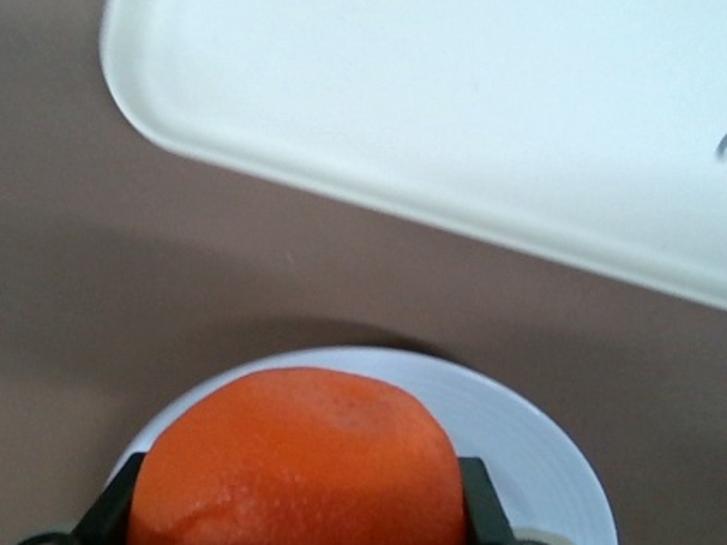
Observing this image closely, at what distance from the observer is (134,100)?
0.240m

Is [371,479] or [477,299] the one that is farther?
[477,299]

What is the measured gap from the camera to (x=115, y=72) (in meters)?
0.237

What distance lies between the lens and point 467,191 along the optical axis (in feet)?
0.842

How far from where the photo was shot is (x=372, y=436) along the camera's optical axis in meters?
0.125

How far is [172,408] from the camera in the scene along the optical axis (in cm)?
28.7

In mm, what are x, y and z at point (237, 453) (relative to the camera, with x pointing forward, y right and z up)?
(121, -23, -33)

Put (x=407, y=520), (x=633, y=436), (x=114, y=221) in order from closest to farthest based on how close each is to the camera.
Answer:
1. (x=407, y=520)
2. (x=114, y=221)
3. (x=633, y=436)

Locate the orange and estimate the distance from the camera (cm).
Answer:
[292,515], 11.4 cm

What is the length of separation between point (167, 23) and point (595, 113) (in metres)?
0.162

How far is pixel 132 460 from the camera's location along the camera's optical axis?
0.149 meters

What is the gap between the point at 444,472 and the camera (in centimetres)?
12.9

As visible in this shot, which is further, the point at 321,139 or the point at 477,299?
the point at 477,299

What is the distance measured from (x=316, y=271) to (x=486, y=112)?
0.091 meters

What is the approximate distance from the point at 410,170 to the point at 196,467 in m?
0.160

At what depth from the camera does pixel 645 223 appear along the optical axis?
0.855 ft

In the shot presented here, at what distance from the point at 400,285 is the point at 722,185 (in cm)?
13.0

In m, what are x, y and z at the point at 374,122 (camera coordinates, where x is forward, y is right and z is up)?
(0.248, 0.004, 0.056)
